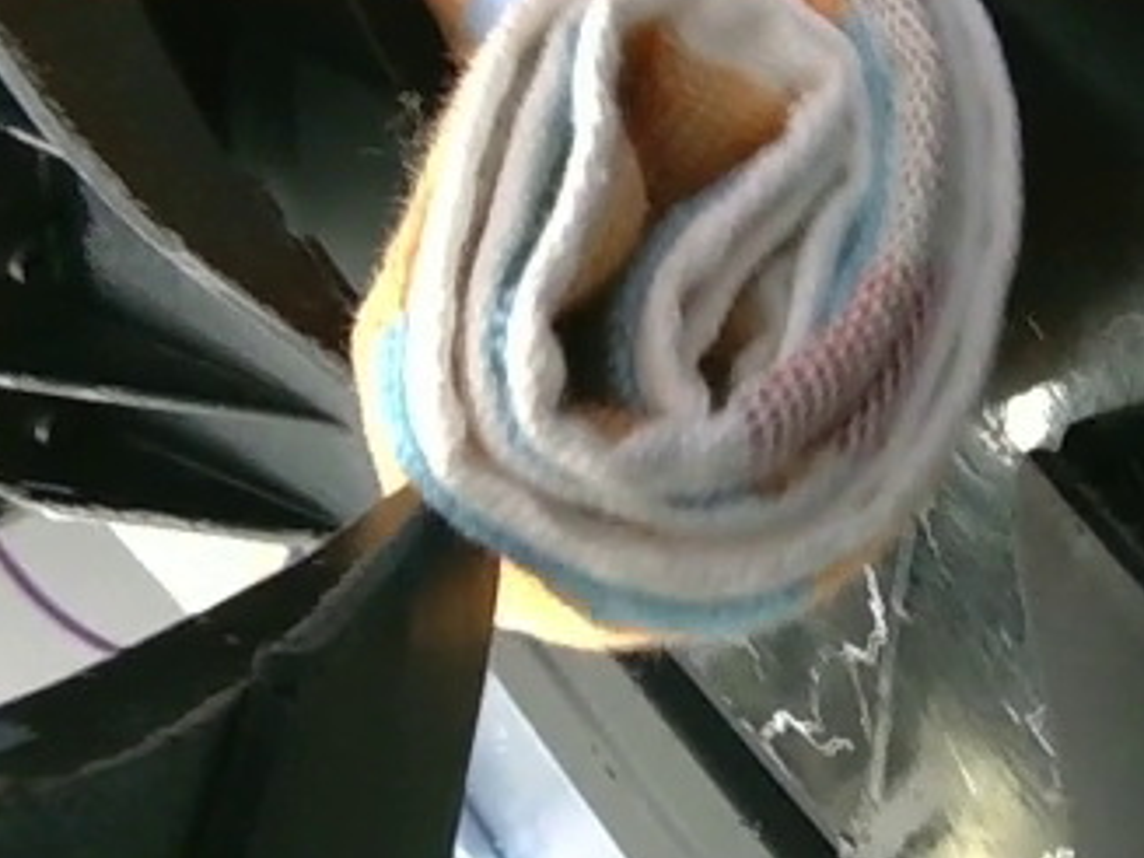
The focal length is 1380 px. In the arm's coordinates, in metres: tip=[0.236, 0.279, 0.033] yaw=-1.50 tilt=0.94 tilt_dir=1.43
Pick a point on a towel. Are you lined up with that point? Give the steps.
Towel: pixel (676, 334)
Where the gripper would land if lowered straight down: (930, 379)
Gap right in the picture ≈ 0.010 m (measured parallel to the ground, though from here the point appears left of the landing spot)
Gap up in the picture ≈ 0.035 m
Picture right, in the arm's axes = (cos(yaw), sin(yaw)) = (cos(-1.50), sin(-1.50)) = (0.071, -0.997)
Picture up, in the arm's axes = (-sin(yaw), cos(yaw)) = (0.997, 0.071)
Move = gap right * picture right + gap up * picture up = 0.010 * (0.071, -0.997) + 0.035 * (0.997, 0.071) = (0.036, -0.007) m
New position = tip + move = (0.236, 0.279) + (0.036, -0.007) = (0.272, 0.272) m
Distance to move = sqrt(0.036^2 + (-0.007)^2) = 0.037 m
Lined up (within 0.02 m)? 0.037 >= 0.02, so no
